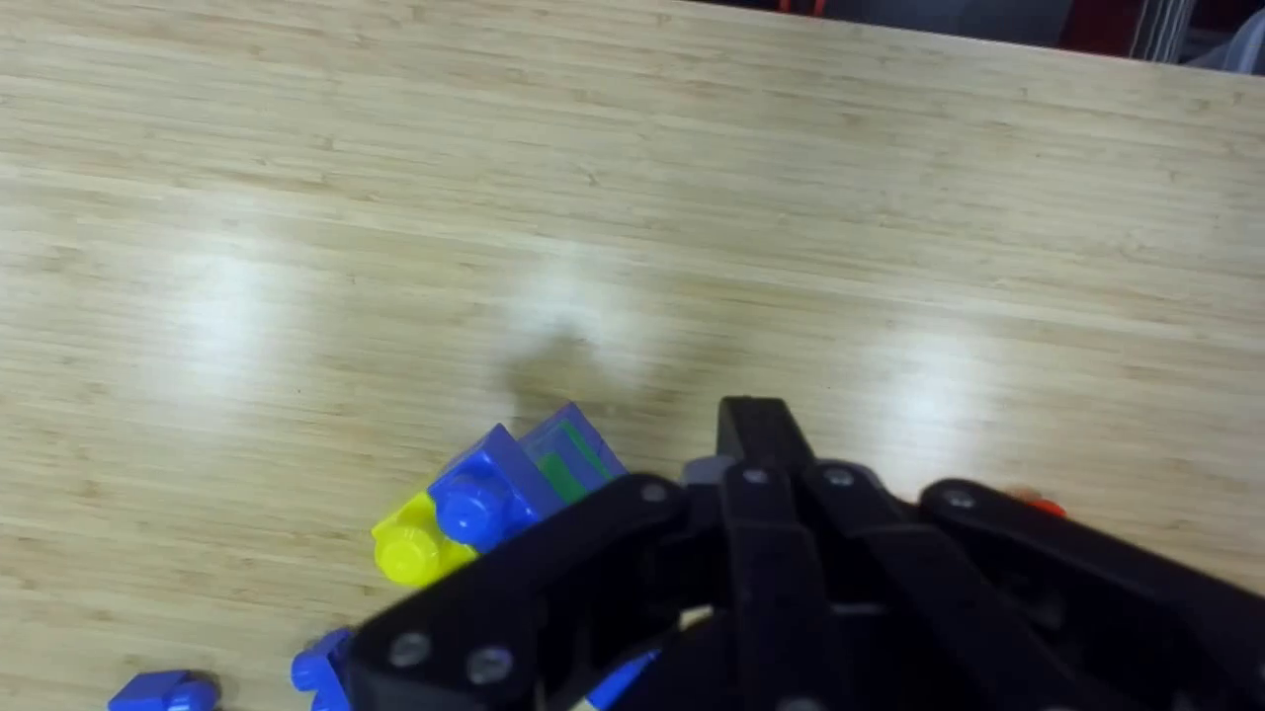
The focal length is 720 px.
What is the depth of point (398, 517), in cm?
29.4
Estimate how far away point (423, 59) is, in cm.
42.4
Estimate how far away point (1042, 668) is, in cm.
7.5
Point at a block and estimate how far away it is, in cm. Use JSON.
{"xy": [419, 554], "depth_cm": 27.9}
